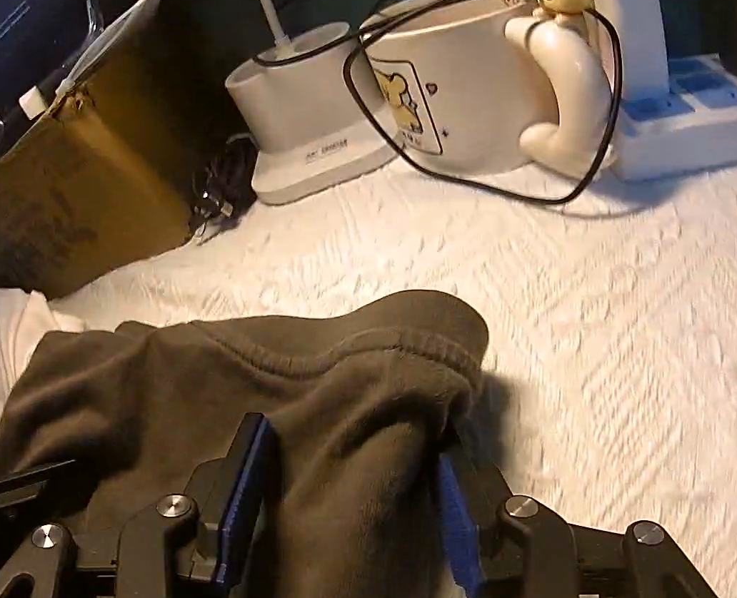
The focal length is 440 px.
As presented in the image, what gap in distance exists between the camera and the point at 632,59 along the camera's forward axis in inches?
5.62

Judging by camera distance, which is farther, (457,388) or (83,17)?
(83,17)

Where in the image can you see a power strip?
(723, 113)

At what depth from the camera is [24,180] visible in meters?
0.213

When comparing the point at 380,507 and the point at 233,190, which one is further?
the point at 233,190

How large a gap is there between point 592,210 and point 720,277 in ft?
0.203

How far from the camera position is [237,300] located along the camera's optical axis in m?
0.212

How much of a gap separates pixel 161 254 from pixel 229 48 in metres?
0.155

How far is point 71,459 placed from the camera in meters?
0.131

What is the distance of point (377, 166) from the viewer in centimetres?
24.2

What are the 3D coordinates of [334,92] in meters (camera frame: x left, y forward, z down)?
(0.020, 0.248, -0.127)

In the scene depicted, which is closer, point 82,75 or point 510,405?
point 510,405

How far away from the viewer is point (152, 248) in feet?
0.888

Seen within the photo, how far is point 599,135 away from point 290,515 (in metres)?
0.166

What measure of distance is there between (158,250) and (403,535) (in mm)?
250

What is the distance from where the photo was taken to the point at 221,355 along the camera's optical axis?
0.474 feet

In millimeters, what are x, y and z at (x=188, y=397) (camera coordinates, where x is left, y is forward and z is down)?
(64, 145, 35)

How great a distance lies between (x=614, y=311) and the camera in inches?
5.24
